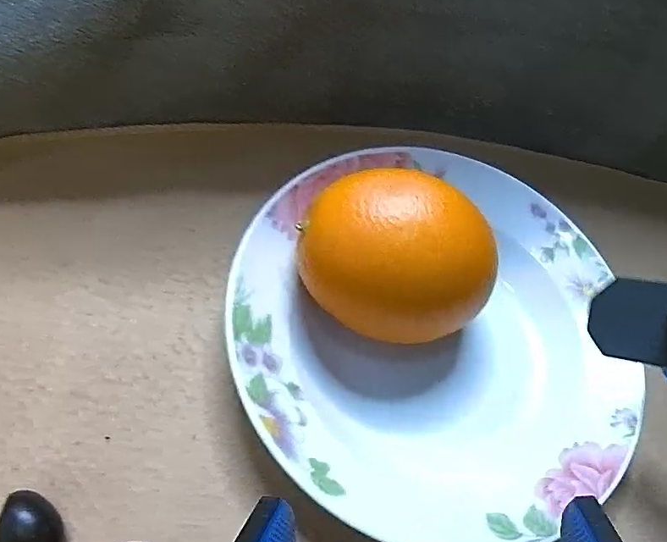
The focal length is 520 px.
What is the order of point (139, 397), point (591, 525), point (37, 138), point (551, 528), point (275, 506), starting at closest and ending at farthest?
point (591, 525) → point (275, 506) → point (551, 528) → point (139, 397) → point (37, 138)

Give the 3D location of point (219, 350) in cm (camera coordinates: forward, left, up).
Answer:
(20.1, 4.5, -3.0)

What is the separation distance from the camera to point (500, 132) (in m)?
0.272

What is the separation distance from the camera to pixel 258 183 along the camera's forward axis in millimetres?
240

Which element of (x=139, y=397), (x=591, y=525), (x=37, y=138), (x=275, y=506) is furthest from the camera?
(x=37, y=138)

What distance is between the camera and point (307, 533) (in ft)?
0.557

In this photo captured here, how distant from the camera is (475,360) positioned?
0.216 metres

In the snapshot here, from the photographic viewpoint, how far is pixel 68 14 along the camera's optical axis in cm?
16.2

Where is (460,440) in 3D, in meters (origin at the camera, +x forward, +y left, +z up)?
(0.195, -0.050, -0.067)

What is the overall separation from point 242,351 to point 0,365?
0.106 meters

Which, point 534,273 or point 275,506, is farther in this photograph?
point 534,273

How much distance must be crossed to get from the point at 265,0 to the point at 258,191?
90 millimetres

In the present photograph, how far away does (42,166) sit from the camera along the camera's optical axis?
22.4 centimetres

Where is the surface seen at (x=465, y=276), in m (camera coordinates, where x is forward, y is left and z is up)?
(0.173, -0.045, -0.001)

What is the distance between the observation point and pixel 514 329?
22.7 centimetres

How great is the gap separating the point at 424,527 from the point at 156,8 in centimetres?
20.9

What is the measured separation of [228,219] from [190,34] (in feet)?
0.277

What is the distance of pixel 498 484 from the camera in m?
0.178

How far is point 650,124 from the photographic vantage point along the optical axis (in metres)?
0.268

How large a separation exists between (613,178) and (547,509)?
228mm

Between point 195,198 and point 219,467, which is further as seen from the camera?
point 195,198

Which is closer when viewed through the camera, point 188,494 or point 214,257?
point 188,494

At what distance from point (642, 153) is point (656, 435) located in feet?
0.597
